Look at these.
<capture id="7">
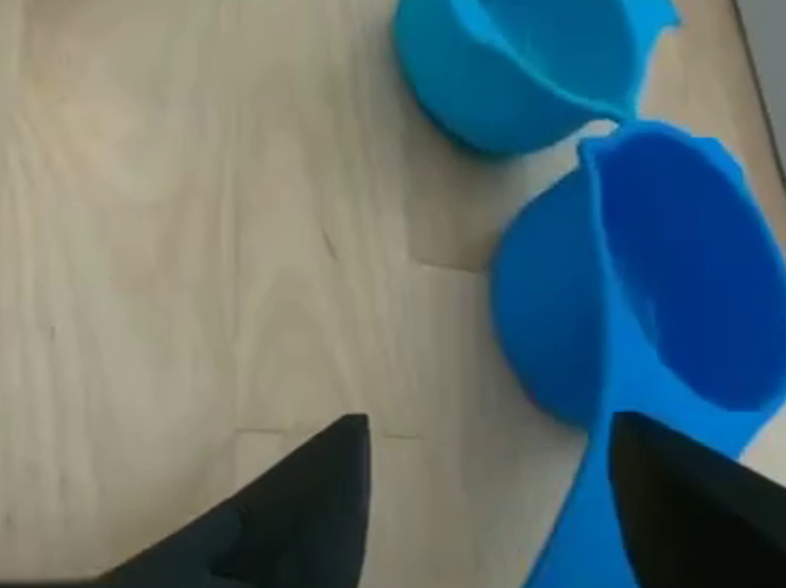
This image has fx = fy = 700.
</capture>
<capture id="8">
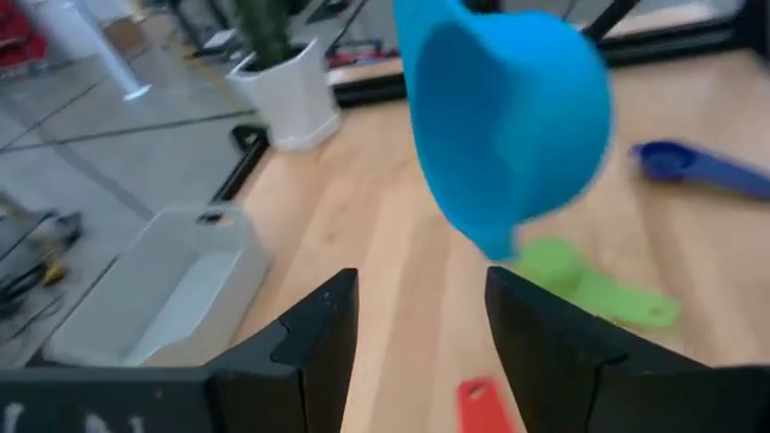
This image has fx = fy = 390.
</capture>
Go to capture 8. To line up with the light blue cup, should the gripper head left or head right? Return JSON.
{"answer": "right"}

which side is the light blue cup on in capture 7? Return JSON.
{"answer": "right"}

